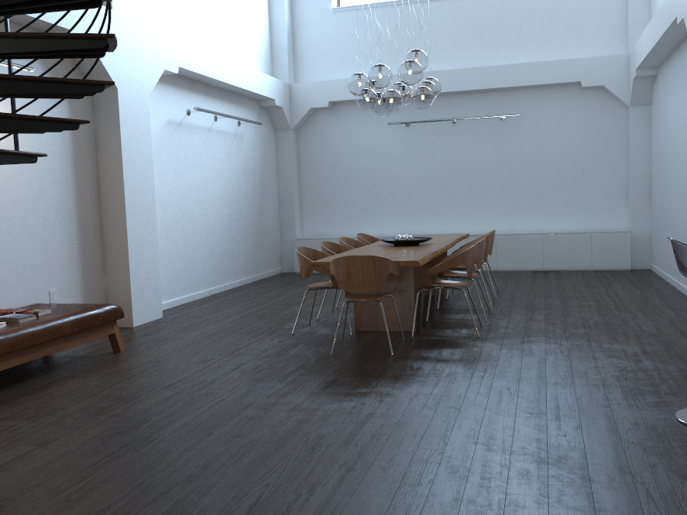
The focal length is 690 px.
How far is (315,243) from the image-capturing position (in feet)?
39.7

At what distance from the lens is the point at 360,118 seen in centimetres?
1213

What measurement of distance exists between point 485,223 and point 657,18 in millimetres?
4473

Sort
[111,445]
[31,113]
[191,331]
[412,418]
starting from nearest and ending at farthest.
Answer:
[111,445] → [412,418] → [31,113] → [191,331]

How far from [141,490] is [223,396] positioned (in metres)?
1.50

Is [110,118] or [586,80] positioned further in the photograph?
[586,80]

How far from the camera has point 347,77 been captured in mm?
12127

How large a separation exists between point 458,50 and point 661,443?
9.22 meters

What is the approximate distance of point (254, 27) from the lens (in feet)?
37.5

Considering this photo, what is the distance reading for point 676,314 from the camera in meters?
6.89

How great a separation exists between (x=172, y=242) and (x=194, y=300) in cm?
93

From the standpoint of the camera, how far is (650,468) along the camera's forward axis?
3.18 meters

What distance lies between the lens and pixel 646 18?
34.3ft

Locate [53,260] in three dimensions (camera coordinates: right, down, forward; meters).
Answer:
(-2.81, 0.03, 6.69)

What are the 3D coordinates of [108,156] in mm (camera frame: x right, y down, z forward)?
(-2509, -1081, 7332)

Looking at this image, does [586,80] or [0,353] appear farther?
[586,80]

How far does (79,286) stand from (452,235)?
187 inches

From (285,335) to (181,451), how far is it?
3.03m

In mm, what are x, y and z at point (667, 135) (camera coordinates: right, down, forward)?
(4356, -1647, 9210)

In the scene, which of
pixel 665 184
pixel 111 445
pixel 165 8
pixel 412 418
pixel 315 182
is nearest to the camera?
pixel 111 445

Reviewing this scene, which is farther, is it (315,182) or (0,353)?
(315,182)

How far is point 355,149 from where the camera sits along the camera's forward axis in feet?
40.1

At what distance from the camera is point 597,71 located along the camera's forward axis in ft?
35.1
